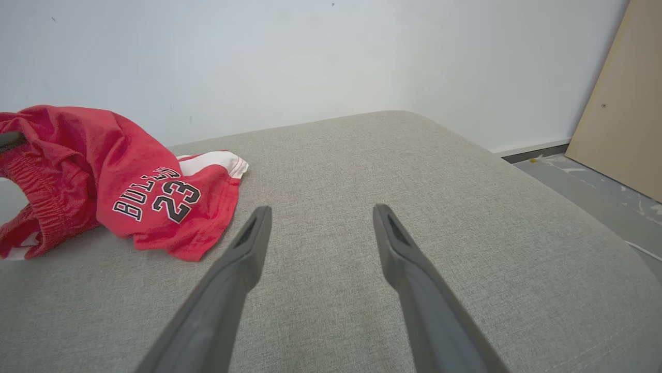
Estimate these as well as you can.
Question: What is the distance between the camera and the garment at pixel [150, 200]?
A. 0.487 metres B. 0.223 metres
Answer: B.

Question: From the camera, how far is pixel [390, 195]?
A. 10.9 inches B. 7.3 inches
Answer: A.

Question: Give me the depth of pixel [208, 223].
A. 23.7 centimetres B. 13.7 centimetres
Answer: A.

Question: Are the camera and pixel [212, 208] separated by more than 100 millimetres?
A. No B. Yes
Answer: B.

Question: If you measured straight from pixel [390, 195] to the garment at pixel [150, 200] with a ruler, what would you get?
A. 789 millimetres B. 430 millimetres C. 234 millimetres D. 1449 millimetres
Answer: C.

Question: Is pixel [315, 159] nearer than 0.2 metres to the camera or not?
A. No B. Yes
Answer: A.

